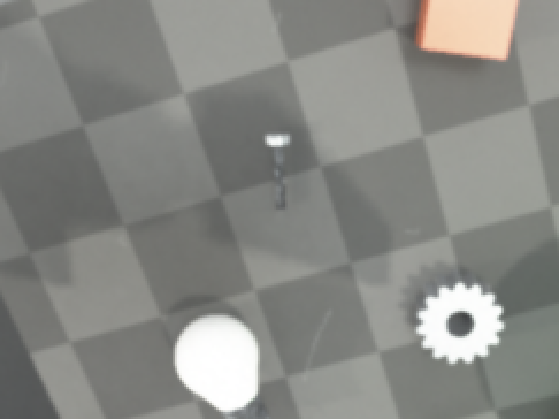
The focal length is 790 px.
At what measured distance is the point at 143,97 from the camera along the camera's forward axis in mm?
248

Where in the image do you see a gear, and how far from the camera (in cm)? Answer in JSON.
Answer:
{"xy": [458, 330], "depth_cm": 25.0}

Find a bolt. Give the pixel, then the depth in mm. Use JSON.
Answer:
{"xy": [279, 164], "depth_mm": 244}

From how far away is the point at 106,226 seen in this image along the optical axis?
25.9 centimetres

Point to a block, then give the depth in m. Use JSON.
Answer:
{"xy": [468, 8], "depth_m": 0.211}

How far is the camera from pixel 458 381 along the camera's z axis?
0.861 feet

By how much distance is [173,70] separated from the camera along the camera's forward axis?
245mm

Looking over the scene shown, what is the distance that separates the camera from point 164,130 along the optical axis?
24.9 centimetres

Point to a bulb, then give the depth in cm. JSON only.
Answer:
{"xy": [224, 371], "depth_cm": 24.1}

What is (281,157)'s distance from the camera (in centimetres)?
24.4
